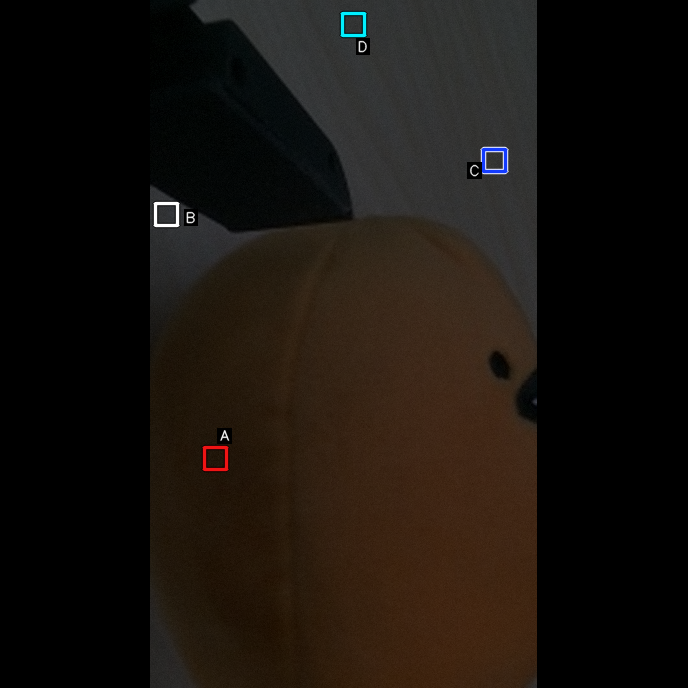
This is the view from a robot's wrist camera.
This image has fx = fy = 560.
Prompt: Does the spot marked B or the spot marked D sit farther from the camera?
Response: the spot marked D

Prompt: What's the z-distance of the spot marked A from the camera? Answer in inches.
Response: 3.9 inches

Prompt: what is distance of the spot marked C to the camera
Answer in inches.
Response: 11.0 inches

